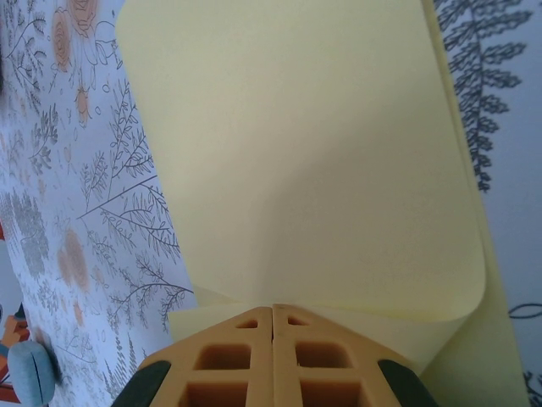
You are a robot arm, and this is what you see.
Between point 246,80 and point 119,100, the one that lies farther from the camera is point 119,100.
From point 70,41 to point 135,73 it is 72 mm.
A string stretched from point 179,186 to point 119,100 would measure 53 mm.
Measured from the camera, point 179,186 is 118 mm away.
